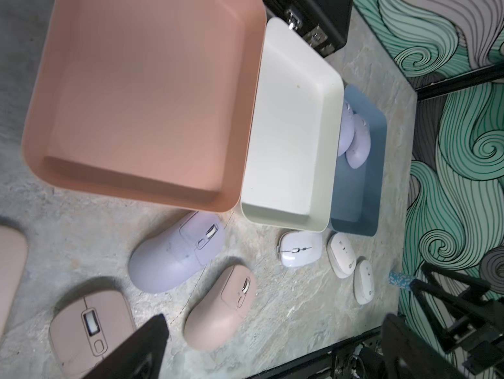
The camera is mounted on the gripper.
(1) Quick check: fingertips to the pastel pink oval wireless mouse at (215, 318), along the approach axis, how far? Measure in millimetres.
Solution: 113 millimetres
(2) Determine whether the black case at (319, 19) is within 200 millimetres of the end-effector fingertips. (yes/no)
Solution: No
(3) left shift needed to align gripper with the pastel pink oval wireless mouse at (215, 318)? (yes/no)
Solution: Yes
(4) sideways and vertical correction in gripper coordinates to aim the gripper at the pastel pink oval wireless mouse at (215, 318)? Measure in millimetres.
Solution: Left 70 millimetres / down 153 millimetres
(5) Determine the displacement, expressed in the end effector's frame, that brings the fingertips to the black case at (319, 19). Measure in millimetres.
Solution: Right 71 millimetres / up 167 millimetres / forward 352 millimetres
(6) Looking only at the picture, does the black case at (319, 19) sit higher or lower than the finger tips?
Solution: Higher
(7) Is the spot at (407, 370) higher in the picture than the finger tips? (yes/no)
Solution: No
